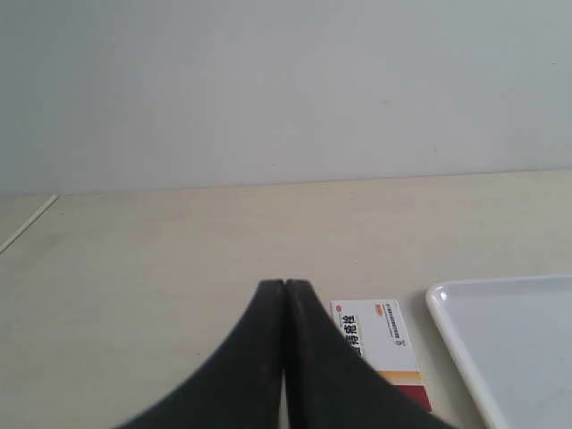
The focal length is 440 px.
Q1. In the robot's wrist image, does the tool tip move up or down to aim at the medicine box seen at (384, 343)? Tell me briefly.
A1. Should be down.

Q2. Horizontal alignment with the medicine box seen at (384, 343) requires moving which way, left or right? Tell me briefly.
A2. Looks like right.

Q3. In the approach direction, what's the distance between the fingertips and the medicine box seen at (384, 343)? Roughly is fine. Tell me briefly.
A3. 213mm or so.

